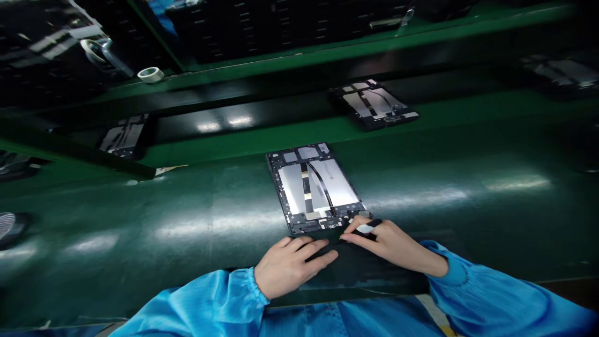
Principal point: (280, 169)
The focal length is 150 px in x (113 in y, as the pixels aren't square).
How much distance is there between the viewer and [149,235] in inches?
13.14

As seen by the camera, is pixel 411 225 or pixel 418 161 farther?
pixel 418 161

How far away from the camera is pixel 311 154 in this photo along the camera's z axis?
0.356 m

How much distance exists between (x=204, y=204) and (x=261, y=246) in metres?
0.177

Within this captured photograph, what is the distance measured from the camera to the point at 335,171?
12.95 inches

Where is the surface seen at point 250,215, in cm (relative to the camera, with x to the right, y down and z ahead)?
(-6.5, 13.4, 32.5)

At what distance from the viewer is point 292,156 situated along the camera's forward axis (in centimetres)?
35.9

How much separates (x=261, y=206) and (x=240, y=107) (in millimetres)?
600

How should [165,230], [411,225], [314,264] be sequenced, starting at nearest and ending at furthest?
[314,264]
[411,225]
[165,230]

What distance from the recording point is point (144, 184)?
0.401 meters

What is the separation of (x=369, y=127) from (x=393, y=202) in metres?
0.254

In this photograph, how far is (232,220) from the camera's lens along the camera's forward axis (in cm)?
32.4

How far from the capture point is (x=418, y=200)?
0.305m

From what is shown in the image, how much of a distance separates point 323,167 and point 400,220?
0.199 m

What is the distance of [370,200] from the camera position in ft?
1.031

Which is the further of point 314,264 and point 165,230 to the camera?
point 165,230

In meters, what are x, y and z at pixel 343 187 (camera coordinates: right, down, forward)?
(0.131, 0.048, 0.309)

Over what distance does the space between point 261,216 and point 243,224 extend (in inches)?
1.70

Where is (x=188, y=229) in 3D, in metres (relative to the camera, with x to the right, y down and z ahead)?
(-0.203, 0.175, 0.326)

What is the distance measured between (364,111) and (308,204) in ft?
1.224

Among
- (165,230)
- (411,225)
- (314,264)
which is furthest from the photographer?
(165,230)

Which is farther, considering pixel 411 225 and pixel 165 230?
pixel 165 230

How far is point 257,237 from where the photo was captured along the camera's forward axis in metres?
0.301
